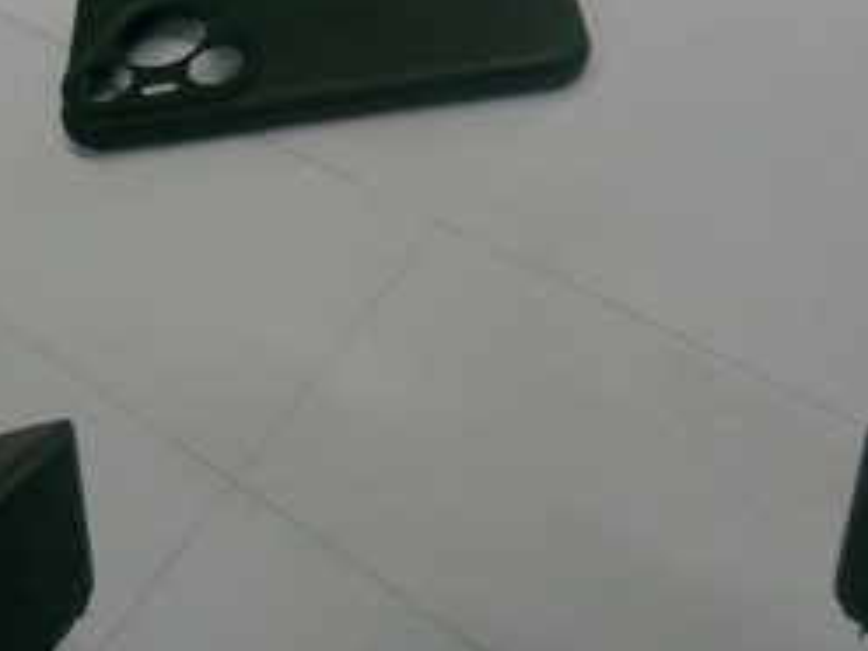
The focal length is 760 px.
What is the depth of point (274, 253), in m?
0.217
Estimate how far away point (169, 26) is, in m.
0.253
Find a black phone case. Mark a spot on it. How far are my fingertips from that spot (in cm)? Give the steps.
Where the fingertips would meet: pixel (450, 453), depth: about 11.2 cm
Black phone case: pixel (344, 50), depth: about 23.6 cm
Ahead = object depth - fingertip depth = 23.6 - 11.2 = 12.4 cm
Right of the fingertips: about -2.3 cm
Down from the fingertips: about -11.8 cm
Distance = sqrt(ahead^2 + right^2 + down^2) = sqrt(12.4^2 + (-2.3)^2 + (-11.8)^2) = 17.3 cm
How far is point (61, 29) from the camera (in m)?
0.269
